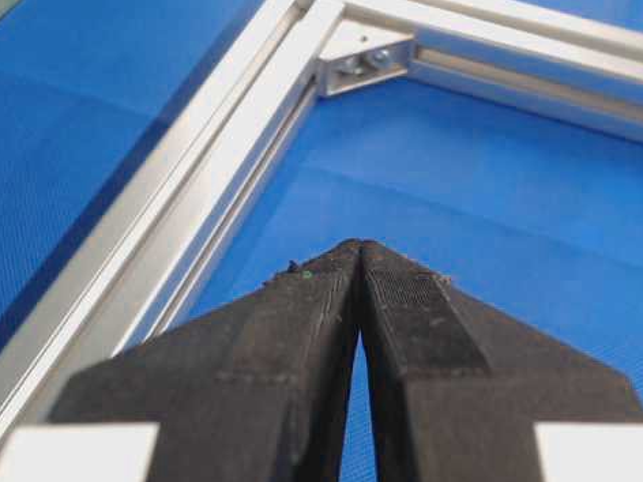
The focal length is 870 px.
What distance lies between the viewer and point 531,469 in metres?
0.066

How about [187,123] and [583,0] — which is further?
[583,0]

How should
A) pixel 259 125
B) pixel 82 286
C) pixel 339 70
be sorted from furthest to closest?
pixel 339 70 > pixel 259 125 > pixel 82 286

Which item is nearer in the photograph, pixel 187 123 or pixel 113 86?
pixel 187 123

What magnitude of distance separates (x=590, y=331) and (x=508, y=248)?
1.63 inches

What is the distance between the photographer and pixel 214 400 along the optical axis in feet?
0.244

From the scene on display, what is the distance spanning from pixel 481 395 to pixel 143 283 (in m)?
0.205

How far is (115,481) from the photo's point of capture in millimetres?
65

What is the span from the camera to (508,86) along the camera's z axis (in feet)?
1.121

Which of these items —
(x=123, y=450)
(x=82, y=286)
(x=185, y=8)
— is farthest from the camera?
(x=185, y=8)

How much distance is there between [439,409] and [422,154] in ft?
0.869

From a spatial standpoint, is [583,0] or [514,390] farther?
[583,0]

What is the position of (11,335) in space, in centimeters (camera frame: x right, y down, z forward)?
(-9.9, 3.0, 27.9)

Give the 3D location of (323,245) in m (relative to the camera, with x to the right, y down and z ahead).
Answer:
(0.001, 0.002, 0.301)

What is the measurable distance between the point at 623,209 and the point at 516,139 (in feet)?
0.164

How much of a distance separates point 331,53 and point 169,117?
69mm

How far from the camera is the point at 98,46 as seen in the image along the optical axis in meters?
0.373

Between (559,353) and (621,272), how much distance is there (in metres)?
0.225

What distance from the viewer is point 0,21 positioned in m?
0.384

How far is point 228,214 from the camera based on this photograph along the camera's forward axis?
301 mm

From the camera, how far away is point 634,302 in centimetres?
28.6

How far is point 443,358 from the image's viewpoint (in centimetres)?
8.4

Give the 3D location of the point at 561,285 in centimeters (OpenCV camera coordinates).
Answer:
(8.1, 1.5, 29.1)
